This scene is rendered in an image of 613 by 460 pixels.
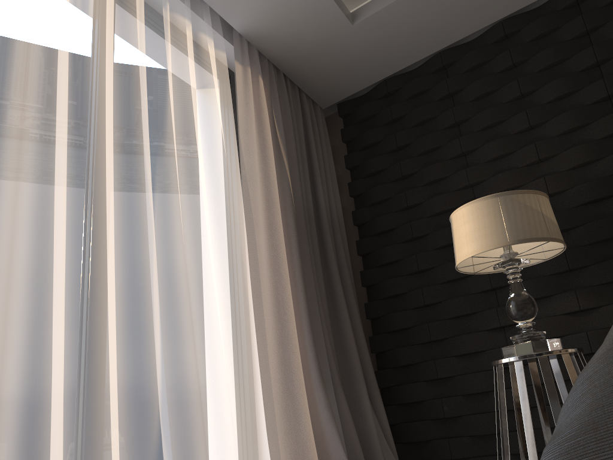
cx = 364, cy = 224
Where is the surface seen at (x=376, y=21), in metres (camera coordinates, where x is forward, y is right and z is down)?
(2.92, 0.07, -1.13)

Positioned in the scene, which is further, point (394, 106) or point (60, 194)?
point (394, 106)

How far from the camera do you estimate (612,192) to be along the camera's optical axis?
8.28 ft

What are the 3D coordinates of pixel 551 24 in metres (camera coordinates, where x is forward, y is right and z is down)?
(2.86, 1.02, -1.09)

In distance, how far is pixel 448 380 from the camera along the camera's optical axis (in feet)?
9.23

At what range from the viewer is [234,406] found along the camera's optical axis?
2.15 metres

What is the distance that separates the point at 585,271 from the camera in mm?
2536

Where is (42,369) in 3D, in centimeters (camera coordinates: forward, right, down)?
(140, -86, 38)

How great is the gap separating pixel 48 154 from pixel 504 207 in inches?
63.0

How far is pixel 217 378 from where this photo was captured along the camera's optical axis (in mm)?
2051

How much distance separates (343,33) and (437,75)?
65 centimetres

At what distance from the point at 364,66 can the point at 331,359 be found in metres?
1.79

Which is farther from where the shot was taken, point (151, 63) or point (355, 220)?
point (355, 220)

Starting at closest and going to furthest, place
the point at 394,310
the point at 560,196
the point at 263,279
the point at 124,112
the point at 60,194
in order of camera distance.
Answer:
the point at 60,194 < the point at 124,112 < the point at 263,279 < the point at 560,196 < the point at 394,310

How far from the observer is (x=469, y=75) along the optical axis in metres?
3.12

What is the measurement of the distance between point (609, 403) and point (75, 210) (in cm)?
169

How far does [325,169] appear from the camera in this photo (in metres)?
3.44

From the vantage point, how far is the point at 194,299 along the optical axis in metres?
2.09

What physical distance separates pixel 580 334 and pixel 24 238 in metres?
2.25

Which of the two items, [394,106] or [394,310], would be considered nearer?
[394,310]

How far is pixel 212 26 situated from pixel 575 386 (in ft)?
8.80

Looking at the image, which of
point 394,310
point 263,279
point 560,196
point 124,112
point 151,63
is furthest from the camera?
point 394,310

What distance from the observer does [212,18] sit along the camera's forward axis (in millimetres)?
2744
